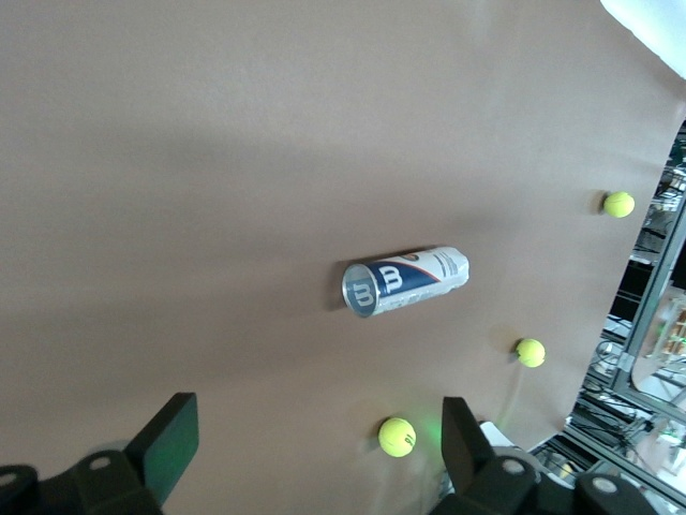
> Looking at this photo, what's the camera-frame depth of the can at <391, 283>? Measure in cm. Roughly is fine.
56 centimeters.
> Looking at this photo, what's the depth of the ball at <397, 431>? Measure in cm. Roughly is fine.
76 centimeters.
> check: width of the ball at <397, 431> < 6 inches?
Yep.
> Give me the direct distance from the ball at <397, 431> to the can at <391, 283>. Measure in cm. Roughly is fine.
35 centimeters.
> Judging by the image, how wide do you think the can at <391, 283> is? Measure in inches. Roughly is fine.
3 inches.
